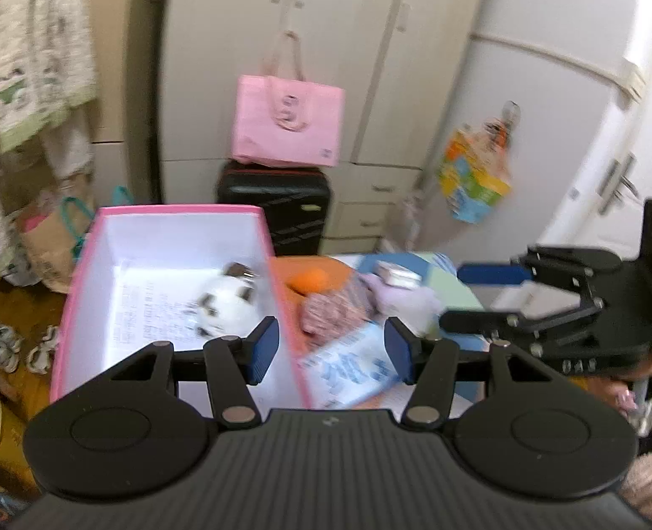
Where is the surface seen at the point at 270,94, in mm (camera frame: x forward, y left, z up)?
(815, 163, 499)

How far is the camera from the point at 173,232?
1.197 feet

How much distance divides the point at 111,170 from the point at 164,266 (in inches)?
35.34

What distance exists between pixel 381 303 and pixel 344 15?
0.89 meters

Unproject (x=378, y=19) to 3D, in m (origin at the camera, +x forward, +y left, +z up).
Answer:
(0.780, -0.170, 0.792)

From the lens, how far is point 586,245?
77.7 centimetres

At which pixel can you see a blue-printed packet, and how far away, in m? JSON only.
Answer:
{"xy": [352, 369], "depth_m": 0.319}

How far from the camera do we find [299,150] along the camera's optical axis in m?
0.90

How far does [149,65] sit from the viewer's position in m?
0.87

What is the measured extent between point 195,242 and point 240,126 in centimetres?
57.1

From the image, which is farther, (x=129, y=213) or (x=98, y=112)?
(x=98, y=112)

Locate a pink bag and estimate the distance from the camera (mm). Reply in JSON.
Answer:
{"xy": [289, 121], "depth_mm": 857}

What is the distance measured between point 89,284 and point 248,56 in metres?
0.82

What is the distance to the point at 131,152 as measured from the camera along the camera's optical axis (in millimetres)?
976

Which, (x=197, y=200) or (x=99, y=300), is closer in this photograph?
(x=99, y=300)

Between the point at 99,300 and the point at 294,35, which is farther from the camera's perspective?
the point at 294,35

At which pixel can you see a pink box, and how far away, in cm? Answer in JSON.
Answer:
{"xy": [278, 292], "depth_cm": 29.1}

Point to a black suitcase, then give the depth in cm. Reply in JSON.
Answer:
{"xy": [275, 201], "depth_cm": 90.9}

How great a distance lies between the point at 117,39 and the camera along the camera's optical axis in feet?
2.10

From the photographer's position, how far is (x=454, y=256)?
1144 mm

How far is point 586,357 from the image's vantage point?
10.8 centimetres
